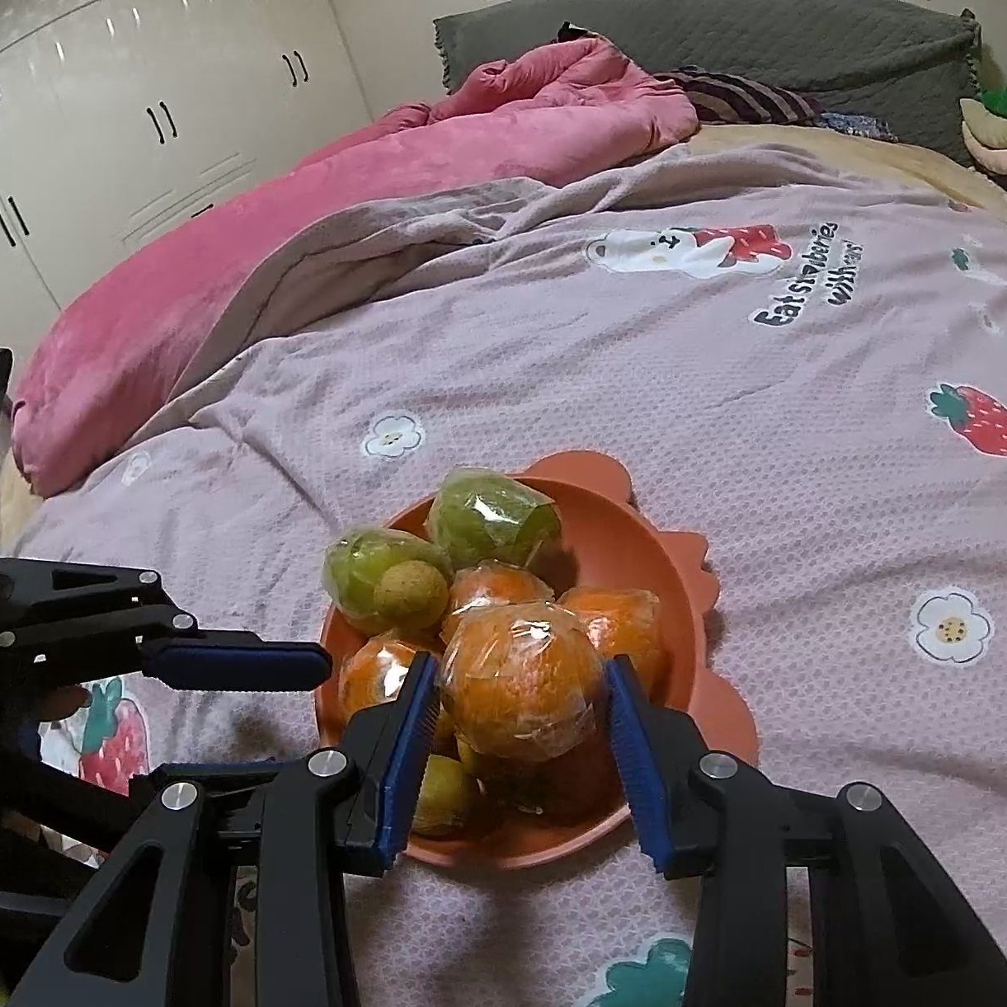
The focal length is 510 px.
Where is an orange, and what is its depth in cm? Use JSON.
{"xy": [522, 671], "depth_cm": 10.2}
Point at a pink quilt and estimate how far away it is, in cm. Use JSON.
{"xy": [572, 110], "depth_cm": 54.6}
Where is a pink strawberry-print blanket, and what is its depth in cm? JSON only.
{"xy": [888, 403], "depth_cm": 19.7}
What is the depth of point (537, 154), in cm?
47.6
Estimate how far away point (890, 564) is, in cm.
14.8
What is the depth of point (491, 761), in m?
0.12
